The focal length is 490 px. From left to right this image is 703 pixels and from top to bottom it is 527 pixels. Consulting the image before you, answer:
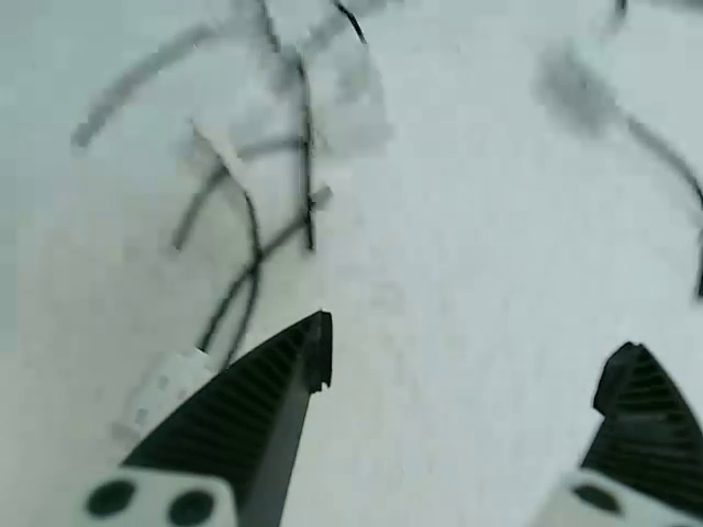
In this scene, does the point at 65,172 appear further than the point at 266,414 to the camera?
Yes

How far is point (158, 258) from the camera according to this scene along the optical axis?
29.8 cm

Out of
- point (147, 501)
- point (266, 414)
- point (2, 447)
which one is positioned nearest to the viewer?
point (147, 501)

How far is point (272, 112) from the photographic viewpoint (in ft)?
1.033

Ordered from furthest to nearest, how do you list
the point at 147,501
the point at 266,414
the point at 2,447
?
1. the point at 2,447
2. the point at 266,414
3. the point at 147,501

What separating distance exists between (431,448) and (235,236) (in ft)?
0.545

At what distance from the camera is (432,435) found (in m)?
0.272

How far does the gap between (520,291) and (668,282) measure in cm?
8.5

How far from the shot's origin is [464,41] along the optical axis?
322 millimetres

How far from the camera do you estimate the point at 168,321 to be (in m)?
0.290

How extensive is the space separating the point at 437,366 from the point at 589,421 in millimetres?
86

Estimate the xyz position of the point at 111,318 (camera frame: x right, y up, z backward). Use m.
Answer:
(-0.147, -0.032, -0.292)

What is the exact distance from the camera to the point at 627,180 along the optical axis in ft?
0.984

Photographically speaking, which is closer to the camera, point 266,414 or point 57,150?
point 266,414

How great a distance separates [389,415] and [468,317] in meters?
0.071

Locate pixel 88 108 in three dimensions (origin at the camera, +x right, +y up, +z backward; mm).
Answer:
(-176, 100, -319)

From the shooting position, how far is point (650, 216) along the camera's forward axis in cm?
29.5

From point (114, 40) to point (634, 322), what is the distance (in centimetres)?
36.9

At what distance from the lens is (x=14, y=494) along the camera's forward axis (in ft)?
0.897

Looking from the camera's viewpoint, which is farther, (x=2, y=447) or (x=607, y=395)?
(x=2, y=447)

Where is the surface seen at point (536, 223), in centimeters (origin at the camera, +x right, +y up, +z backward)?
(10.4, 2.4, -29.7)

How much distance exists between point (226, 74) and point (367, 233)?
14.0 cm

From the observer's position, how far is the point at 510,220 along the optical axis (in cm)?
29.7
